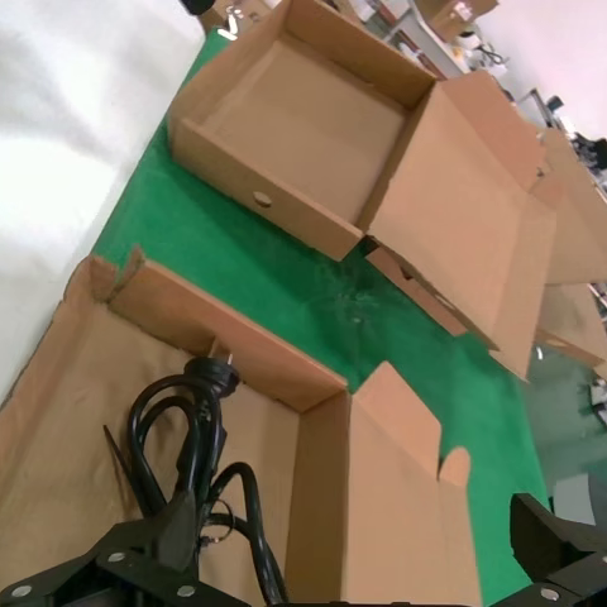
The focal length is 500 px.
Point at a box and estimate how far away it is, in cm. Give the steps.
Pixel: (311, 123)
Edge pixels: (220, 54), (549, 249)
Size in pixels = √((549 − 220)² + (249 − 54)²) = 382 px
Real size ≈ 41.7 cm
Depth = focal length × real size ÷ size in pixels = 500 × 41.7 ÷ 382 = 54.6 cm
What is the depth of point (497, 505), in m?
0.543
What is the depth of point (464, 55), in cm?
263.8
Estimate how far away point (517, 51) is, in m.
3.941
